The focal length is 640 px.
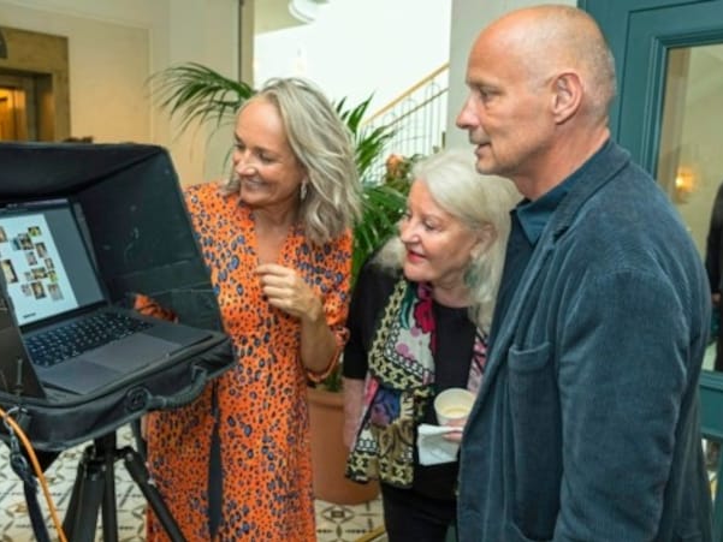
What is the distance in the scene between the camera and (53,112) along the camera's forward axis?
4106 millimetres

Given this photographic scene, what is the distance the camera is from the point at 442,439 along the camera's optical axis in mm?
1176

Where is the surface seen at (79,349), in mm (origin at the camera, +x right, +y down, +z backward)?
(-417, 116, -929)

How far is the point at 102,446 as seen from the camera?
98cm

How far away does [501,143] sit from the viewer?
31.9 inches

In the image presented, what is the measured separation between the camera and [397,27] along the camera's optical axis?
26.6 feet

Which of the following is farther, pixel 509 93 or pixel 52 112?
pixel 52 112

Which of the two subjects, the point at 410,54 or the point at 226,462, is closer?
the point at 226,462

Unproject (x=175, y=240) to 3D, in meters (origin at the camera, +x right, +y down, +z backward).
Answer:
(-0.32, -0.05, -1.07)

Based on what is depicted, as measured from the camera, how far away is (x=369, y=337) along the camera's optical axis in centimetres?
133

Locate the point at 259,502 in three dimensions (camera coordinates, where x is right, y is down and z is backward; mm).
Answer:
(-196, 443, -1216)

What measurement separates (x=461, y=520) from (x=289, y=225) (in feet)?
2.08

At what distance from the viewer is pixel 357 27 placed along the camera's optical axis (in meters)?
8.26

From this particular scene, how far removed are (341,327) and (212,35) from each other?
3855mm

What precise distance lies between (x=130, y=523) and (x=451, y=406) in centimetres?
160

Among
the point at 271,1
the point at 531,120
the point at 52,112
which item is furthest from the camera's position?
the point at 271,1

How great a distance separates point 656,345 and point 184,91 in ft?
7.51

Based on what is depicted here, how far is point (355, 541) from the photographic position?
7.30 feet

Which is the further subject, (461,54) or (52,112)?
(52,112)

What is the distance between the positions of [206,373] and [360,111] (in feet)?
4.87

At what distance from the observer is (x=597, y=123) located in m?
0.80

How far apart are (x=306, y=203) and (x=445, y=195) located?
10.8 inches

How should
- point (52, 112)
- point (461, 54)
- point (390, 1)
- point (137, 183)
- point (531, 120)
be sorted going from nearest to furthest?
point (531, 120) → point (137, 183) → point (461, 54) → point (52, 112) → point (390, 1)
